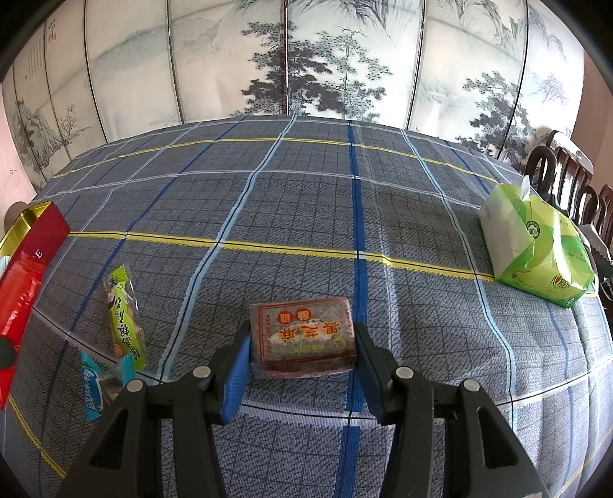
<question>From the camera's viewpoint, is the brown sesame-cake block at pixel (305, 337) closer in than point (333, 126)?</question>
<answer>yep</answer>
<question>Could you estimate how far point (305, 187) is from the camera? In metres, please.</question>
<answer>0.220 metres</answer>
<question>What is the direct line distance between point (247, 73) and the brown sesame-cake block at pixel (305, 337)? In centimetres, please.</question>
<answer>94.5 centimetres</answer>
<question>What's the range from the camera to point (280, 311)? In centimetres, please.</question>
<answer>11.1 centimetres</answer>
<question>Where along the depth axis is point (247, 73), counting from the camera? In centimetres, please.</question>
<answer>64.4 centimetres</answer>
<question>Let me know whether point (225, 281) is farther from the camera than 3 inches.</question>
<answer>yep</answer>
